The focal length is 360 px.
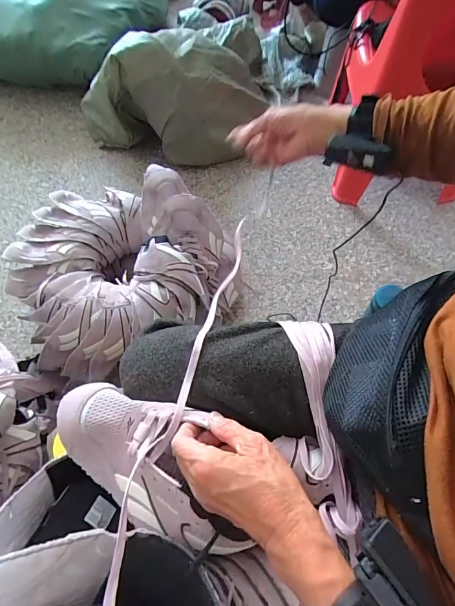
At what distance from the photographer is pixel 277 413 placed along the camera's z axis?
417 millimetres

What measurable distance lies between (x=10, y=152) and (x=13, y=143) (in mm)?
47

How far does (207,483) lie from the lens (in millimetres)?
286

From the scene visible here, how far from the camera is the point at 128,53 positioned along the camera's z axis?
2.701 ft

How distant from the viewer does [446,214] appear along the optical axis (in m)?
0.995

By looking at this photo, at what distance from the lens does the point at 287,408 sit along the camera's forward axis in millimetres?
417

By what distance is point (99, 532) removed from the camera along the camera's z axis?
279mm

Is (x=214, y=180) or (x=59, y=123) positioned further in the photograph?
(x=59, y=123)

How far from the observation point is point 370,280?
0.940m

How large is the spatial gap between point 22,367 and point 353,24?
3.518 ft

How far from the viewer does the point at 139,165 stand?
1.150 meters

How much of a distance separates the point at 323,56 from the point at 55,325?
99.4cm

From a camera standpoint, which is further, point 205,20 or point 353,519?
point 205,20

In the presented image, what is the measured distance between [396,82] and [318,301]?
498mm

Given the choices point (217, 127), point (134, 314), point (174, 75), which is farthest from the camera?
point (217, 127)

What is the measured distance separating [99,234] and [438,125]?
2.049ft

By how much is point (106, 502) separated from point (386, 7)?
1131 millimetres

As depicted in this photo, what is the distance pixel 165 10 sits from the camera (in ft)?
4.569

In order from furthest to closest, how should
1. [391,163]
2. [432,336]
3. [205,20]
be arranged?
[205,20] → [391,163] → [432,336]

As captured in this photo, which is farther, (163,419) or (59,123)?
(59,123)

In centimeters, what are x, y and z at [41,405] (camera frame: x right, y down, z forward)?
(-37.7, 20.7, 72.8)

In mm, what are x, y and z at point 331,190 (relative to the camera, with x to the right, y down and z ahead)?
(297, -323, 1031)

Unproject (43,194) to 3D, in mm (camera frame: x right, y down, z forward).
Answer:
(-566, -333, 1107)
